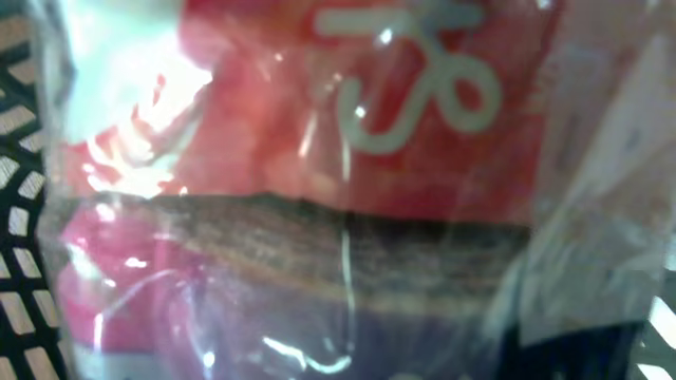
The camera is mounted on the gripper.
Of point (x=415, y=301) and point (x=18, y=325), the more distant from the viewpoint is point (x=18, y=325).
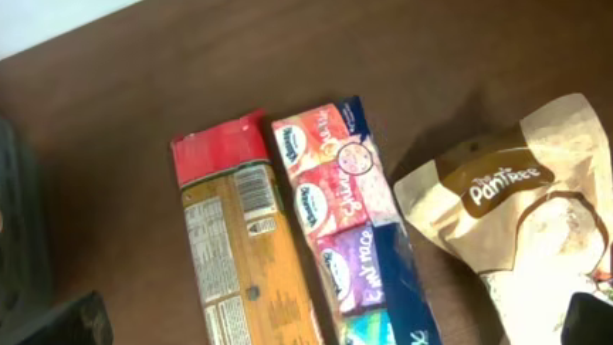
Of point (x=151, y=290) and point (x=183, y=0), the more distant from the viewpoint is point (x=183, y=0).
